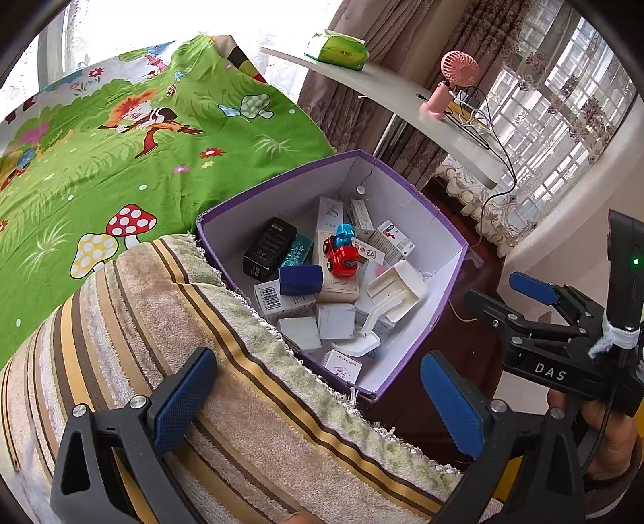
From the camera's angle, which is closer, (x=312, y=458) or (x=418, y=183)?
(x=312, y=458)

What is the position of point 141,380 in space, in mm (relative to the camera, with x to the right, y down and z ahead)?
(-76, 44, 81)

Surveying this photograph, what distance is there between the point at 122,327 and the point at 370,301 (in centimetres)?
28.4

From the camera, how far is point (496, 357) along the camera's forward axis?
3.250ft

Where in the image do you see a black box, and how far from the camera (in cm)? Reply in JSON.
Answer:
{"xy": [268, 247], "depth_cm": 31.3}

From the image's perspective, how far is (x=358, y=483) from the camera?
0.08 metres

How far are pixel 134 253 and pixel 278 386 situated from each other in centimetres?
13.6

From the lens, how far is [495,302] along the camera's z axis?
137 mm

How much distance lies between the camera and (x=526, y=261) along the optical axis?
1.06 metres

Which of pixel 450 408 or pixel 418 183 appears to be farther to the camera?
pixel 418 183

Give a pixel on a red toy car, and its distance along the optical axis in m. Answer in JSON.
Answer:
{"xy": [342, 253], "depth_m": 0.288}

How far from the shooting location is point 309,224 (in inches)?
15.89

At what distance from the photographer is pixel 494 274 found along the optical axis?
129.7cm

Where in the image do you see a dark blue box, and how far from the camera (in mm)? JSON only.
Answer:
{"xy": [301, 279], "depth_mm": 267}

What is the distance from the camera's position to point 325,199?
15.51 inches

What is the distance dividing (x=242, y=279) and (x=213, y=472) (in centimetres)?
26.8

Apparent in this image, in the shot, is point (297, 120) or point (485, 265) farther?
point (485, 265)

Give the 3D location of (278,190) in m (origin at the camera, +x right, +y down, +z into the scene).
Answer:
(-0.050, -0.112, 0.297)

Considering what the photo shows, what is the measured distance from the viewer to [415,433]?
0.76 meters

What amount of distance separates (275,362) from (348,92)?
3.644ft

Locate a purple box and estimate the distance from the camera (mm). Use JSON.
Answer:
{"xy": [407, 187], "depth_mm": 366}

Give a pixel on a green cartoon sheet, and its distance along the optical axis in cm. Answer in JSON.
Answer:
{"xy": [120, 161], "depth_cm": 23.7}

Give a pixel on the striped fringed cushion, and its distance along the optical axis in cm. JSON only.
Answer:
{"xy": [249, 418], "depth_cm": 8.8}
